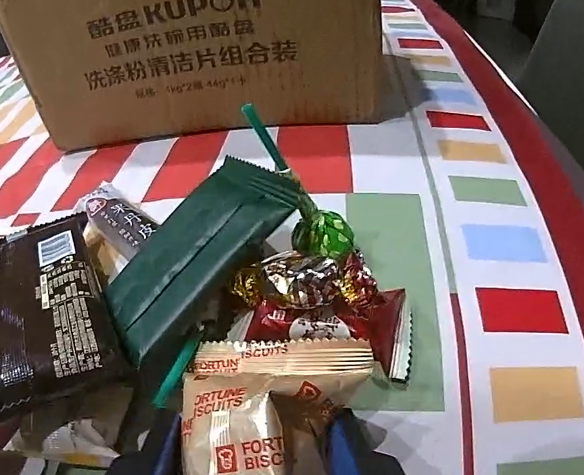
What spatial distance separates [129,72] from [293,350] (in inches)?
8.10

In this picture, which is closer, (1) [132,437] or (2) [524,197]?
(1) [132,437]

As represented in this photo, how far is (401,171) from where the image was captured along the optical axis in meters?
0.220

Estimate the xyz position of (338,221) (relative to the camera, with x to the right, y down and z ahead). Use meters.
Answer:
(0.019, -0.007, 0.168)

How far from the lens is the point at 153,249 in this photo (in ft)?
0.514

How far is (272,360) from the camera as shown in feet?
0.369

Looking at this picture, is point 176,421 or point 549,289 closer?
point 176,421

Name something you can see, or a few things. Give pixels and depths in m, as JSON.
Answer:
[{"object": "green lollipop", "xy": [320, 233], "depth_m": 0.163}, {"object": "cardboard box", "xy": [193, 38], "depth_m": 0.216}, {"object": "red packet", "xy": [322, 324], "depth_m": 0.137}]

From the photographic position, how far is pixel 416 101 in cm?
27.6

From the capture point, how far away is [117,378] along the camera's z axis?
0.373 feet

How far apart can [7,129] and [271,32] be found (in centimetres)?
32.2

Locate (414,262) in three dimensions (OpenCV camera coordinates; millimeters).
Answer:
(53, 10, 176)

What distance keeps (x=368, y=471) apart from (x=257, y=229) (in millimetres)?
88

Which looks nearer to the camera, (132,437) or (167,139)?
(132,437)

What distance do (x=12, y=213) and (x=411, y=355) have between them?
0.263m

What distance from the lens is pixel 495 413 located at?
0.125 metres

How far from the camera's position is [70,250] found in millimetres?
158

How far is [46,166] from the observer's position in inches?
10.91
